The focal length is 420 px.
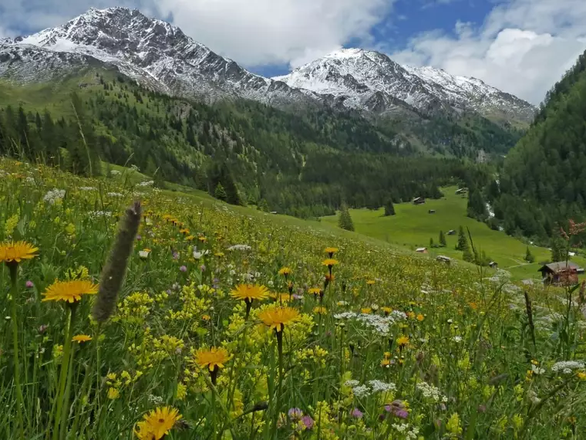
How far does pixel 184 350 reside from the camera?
3309 millimetres

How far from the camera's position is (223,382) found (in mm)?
2053

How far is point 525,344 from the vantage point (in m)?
4.40

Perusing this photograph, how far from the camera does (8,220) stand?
4046mm

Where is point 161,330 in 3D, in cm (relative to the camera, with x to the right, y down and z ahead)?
(-103, 87, 331)

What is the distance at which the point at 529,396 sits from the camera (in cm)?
247

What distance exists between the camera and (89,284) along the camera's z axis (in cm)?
151

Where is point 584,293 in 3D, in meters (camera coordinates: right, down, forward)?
(2.51, 0.64, 3.63)

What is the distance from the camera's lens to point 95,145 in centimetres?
855

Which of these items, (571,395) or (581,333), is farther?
(581,333)

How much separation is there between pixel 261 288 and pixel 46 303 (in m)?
1.97

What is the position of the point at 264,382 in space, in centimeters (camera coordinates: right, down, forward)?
(-14, 83, 216)

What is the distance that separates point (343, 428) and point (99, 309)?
125cm

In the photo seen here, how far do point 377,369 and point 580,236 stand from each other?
2399mm

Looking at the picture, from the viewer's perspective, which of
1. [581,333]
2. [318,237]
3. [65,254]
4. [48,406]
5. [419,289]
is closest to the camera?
[48,406]

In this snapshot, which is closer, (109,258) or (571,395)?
(109,258)

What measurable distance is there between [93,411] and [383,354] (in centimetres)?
232

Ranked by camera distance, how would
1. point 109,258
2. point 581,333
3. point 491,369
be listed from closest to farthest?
point 109,258 → point 491,369 → point 581,333

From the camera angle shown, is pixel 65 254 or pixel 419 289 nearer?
pixel 65 254

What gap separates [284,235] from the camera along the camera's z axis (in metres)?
16.0

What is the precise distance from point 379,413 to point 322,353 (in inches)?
19.6

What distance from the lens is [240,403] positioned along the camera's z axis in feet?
6.31

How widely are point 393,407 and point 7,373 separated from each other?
2365 millimetres
